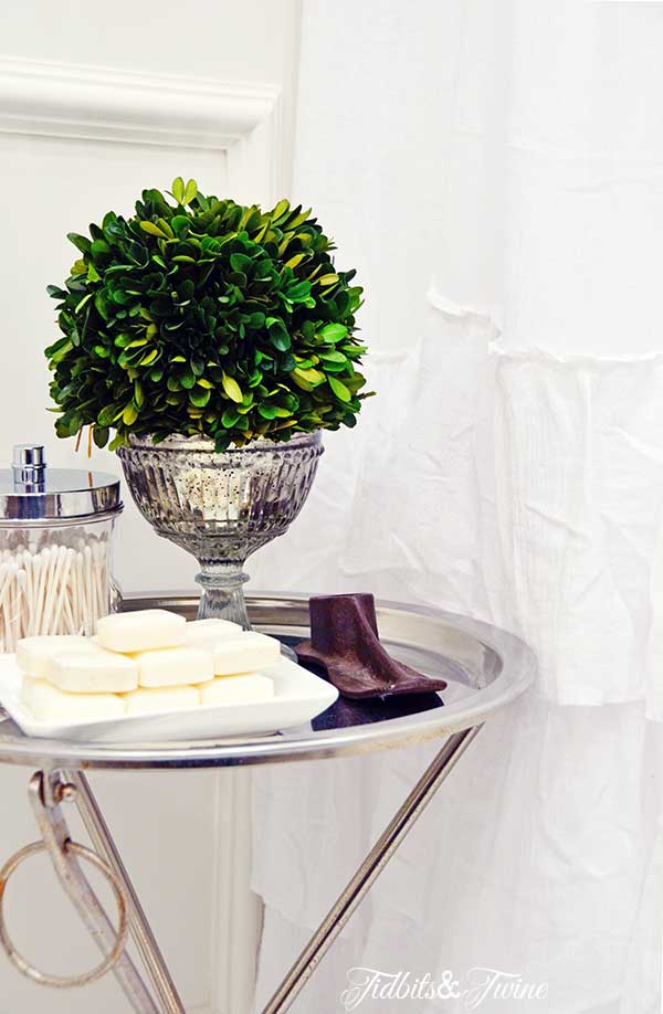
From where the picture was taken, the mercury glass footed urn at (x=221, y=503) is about 1.30 meters away.
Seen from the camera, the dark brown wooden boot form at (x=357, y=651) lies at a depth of 1.30 meters.
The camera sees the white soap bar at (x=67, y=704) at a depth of 1.13 meters.
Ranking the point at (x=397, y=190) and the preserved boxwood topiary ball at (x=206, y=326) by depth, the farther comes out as the point at (x=397, y=190).
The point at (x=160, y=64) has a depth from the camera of 1.58 meters.
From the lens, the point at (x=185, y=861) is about 1.70 meters away.
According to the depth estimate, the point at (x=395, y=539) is 1.47 meters from the camera.
